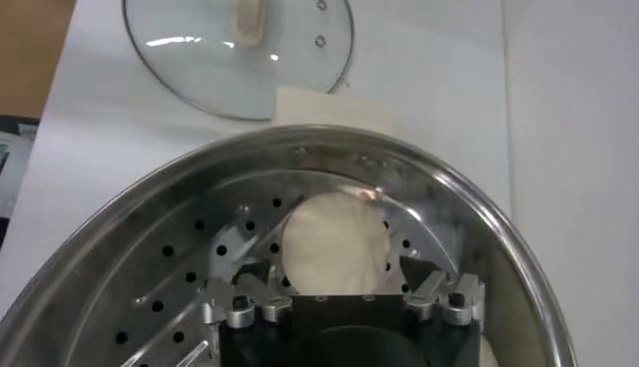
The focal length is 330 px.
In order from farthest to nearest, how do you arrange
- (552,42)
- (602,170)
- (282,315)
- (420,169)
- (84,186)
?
(552,42) → (602,170) → (84,186) → (420,169) → (282,315)

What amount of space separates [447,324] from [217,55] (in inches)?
15.22

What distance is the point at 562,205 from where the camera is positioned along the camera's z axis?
0.41 metres

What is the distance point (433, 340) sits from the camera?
13.6cm

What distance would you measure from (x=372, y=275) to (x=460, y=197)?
8.8cm

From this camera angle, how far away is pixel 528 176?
466 mm

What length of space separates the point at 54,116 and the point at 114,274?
10.00 inches

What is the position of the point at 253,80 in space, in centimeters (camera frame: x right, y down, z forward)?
(-8.5, -13.5, 40.6)

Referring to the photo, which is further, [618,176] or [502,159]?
[502,159]

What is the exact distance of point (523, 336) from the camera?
0.699ft

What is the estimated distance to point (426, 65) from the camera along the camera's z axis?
48.2cm

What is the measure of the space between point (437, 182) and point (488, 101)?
1.212 feet

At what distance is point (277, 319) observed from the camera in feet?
0.47

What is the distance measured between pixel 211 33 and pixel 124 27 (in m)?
0.10

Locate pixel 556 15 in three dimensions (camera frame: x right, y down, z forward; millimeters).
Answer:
(328, -243, 455)

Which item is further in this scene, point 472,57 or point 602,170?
point 472,57

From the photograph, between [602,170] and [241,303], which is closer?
[241,303]

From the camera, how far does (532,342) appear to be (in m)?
0.21

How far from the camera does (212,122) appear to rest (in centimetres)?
38.4

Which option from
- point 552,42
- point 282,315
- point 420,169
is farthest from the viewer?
point 552,42

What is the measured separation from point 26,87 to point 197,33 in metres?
0.86

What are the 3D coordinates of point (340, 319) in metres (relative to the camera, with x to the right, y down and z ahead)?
(0.008, 0.057, 0.145)

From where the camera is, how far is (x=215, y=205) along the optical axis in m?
0.22
